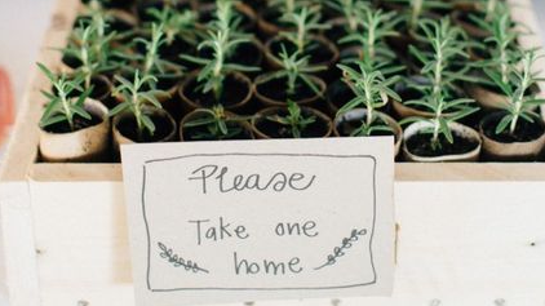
<question>The wooden crate — depth?
a: 1731 millimeters
b: 903 millimeters</question>
<answer>b: 903 millimeters</answer>
<question>Taking point column 102, row 194 as the closer one, how much farther is point column 270, row 7?
a: 81 millimeters
b: 41 millimeters
c: 321 millimeters
d: 161 millimeters</question>
<answer>d: 161 millimeters</answer>
<question>Give me the range from the camera to the white paper card.
a: 487 millimeters
b: 897 millimeters
c: 265 millimeters</question>
<answer>b: 897 millimeters</answer>
<question>does point column 522, row 125 exceed 2000 millimeters in distance from the camera
a: No
b: Yes</question>
<answer>a: No</answer>
